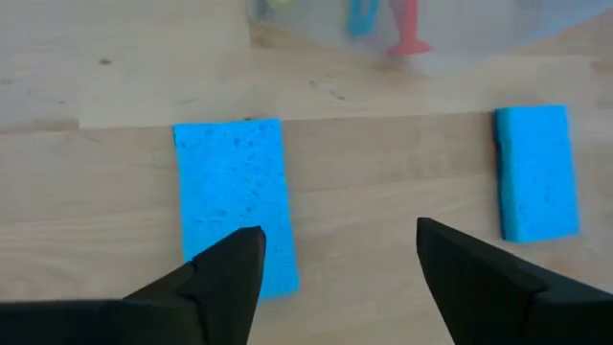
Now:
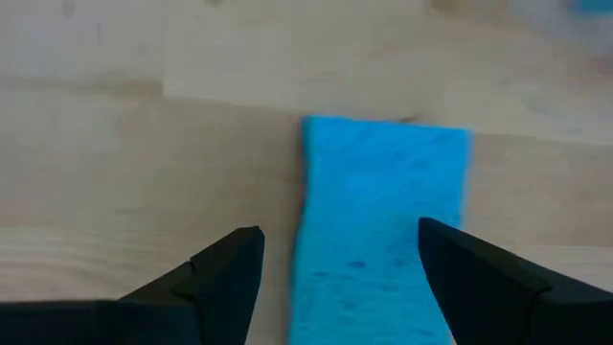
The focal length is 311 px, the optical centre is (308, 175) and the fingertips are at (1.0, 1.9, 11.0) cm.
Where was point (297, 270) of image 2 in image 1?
[182, 222]
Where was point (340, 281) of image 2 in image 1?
[211, 224]
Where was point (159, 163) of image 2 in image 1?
[84, 171]
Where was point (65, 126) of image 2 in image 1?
[15, 156]
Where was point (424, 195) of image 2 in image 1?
[258, 165]
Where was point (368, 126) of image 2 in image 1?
[212, 125]
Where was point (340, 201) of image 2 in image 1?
[202, 175]
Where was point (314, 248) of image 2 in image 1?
[189, 207]
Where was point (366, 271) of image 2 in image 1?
[228, 216]
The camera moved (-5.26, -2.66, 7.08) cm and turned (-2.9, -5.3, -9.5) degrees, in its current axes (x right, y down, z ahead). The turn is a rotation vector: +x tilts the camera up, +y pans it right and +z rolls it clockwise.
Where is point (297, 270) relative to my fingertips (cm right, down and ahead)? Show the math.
Match in image 1: (182, 222)
Lens distortion: small
Without the rotation = (182, 222) rotated by (2.9, 5.3, 9.5) degrees = (210, 187)
Disparity in x = 210 - 297 = -87 px
Pixels from centre = 210 - 308 = -98 px
Depth = (focal length · move right - pixels from centre · move ahead) / disparity = (311 · (-5.26) - (-98) · 7.08) / (-87) = (-1635.86 - (-693.84)) / (-87) = -942.02 / (-87) = 10.8 cm
Right of the camera = (x - centre x) · depth / focal length = (297 - 308) · 10.8 / 311 = -0.4 cm
Down from the camera = (y - centre y) · depth / focal length = (270 - 175) · 10.8 / 311 = 3.3 cm
Offset = (right, down, depth) - fingertips = (-0.4, 3.3, 10.8) - (1.0, 1.9, 11.0) = (-1.4, 1.4, -0.2) cm
Is that point where the fingertips would close? maybe
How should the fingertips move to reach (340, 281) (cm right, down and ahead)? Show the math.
Match in image 1: (211, 224)
Lens distortion: small
Without the rotation = (211, 224) rotated by (2.9, 5.3, 9.5) degrees = (237, 193)
Disparity in x = 237 - 340 = -103 px
Pixels from centre = 237 - 308 = -71 px
Depth = (focal length · move right - pixels from centre · move ahead) / disparity = (311 · (-5.26) - (-71) · 7.08) / (-103) = (-1635.86 - (-502.68)) / (-103) = -1133.18 / (-103) = 11.0 cm
Right of the camera = (x - centre x) · depth / focal length = (340 - 308) · 11.0 / 311 = 1.1 cm
Down from the camera = (y - centre y) · depth / focal length = (281 - 175) · 11.0 / 311 = 3.7 cm
Offset = (right, down, depth) - fingertips = (1.1, 3.7, 11.0) - (1.0, 1.9, 11.0) = (0.1, 1.8, 0.0) cm
Is that point where the fingertips would close? no
